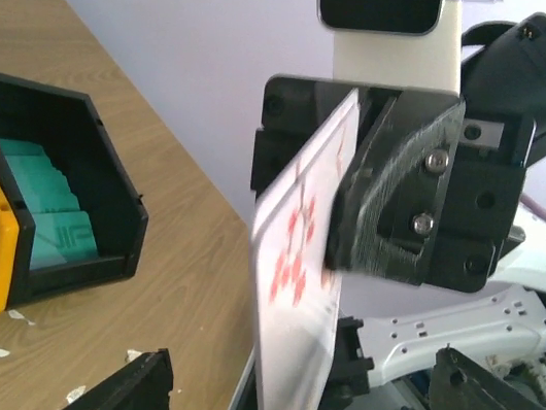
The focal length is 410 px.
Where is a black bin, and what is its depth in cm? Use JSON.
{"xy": [10, 107], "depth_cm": 35.8}
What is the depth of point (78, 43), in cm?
55.5
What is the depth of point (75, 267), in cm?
33.1
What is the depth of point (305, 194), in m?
0.065
